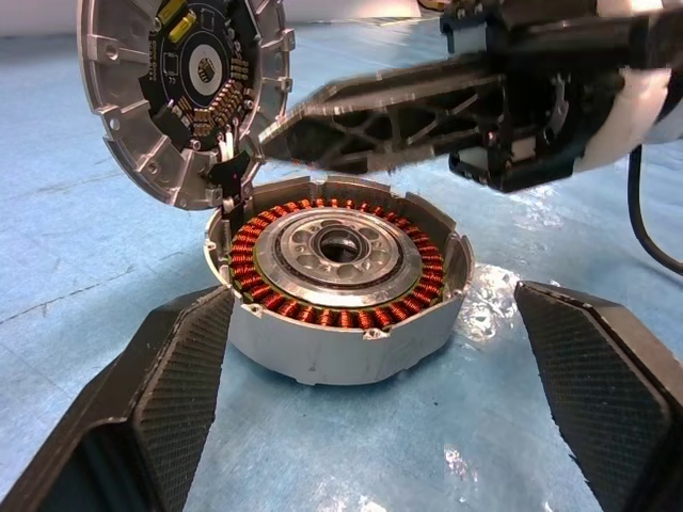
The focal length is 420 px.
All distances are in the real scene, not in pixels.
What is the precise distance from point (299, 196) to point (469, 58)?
0.288 feet

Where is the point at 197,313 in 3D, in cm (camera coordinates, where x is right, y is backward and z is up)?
(-2.8, -8.2, -1.0)

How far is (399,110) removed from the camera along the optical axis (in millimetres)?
122

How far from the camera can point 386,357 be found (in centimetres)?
12.4

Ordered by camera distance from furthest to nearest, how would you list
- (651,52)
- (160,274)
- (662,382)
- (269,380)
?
(160,274), (269,380), (651,52), (662,382)

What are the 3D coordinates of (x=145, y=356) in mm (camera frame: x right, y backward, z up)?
(-31, -67, -16)

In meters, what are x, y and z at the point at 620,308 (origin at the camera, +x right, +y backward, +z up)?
(0.051, -0.076, -0.009)

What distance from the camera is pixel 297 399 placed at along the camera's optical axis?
13.3cm

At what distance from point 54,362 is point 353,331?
0.101 meters

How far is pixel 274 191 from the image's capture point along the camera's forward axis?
17.7 cm

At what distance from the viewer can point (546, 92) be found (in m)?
0.127

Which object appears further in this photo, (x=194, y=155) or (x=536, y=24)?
(x=194, y=155)

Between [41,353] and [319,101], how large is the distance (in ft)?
0.404

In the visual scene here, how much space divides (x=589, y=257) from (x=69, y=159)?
0.302 meters

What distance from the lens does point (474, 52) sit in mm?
129

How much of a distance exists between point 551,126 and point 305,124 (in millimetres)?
77

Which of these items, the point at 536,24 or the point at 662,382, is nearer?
the point at 662,382

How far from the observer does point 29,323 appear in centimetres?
14.8

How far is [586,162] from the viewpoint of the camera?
5.43 inches

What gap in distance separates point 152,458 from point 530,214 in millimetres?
241

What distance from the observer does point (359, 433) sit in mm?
126

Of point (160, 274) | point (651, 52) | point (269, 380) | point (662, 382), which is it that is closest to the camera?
point (662, 382)

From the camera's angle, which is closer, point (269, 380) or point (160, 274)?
point (269, 380)
